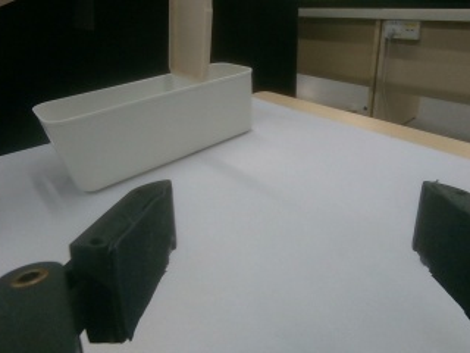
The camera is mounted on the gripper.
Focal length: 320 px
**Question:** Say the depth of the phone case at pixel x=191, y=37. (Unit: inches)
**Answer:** 16.4 in

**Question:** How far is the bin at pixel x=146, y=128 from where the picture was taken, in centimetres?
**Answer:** 38.8 cm

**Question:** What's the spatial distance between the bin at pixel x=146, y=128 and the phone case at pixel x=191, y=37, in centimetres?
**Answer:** 13.6 cm

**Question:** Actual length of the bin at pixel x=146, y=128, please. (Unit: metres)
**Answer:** 0.257 m

